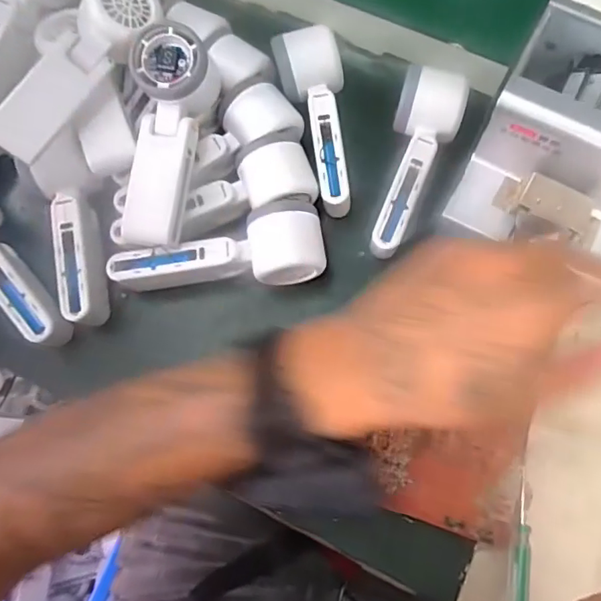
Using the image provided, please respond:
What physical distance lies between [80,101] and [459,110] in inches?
11.78

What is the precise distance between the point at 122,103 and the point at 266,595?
0.444m

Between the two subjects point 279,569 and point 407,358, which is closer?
point 407,358

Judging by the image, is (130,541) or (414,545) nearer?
(414,545)

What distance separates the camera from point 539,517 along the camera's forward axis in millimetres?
377

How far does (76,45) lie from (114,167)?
92 millimetres

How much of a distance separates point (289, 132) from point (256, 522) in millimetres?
389

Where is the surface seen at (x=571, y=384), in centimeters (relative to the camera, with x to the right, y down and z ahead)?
(20.9, 6.4, 39.1)

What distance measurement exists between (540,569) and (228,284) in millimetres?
316

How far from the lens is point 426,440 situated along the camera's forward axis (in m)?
0.364

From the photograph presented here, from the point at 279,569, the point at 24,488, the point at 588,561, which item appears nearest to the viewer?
the point at 24,488

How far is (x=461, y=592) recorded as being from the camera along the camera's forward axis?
37.3 centimetres

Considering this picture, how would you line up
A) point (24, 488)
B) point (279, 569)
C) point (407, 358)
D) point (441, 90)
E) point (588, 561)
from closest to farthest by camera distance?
point (407, 358)
point (24, 488)
point (588, 561)
point (441, 90)
point (279, 569)

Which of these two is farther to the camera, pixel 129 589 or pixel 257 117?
pixel 129 589

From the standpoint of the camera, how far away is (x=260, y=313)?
0.444 m

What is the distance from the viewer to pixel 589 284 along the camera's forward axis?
228 mm

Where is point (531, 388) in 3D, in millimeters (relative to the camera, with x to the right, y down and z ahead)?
(103, 39, 229)

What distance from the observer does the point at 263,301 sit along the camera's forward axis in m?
0.439

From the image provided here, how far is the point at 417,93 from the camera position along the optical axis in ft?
1.365

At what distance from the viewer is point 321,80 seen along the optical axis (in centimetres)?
43.6

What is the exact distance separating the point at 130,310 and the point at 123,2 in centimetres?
24.0

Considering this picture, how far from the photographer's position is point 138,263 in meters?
0.414

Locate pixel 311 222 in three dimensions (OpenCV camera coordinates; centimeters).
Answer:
(0.9, -6.3, 41.5)
